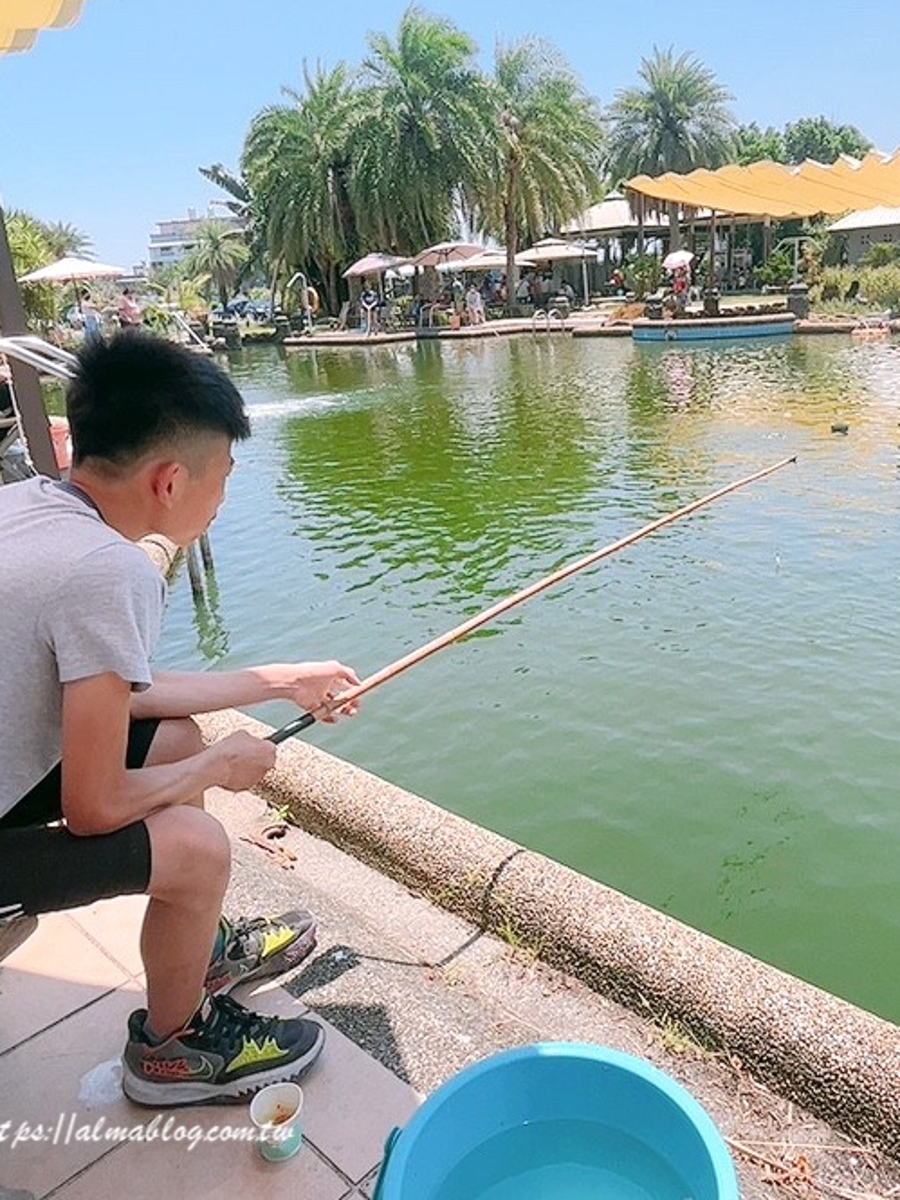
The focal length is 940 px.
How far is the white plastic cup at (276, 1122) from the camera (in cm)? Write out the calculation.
Edge pixels: (276, 1083), (276, 1163)
Actual span ≈ 14.3 cm
Span in pixels = 1163 - 1083 = 80 px
Distance from the camera = focal length * actual span / span in pixels = 940 * 14.3 / 80 = 168.0 cm
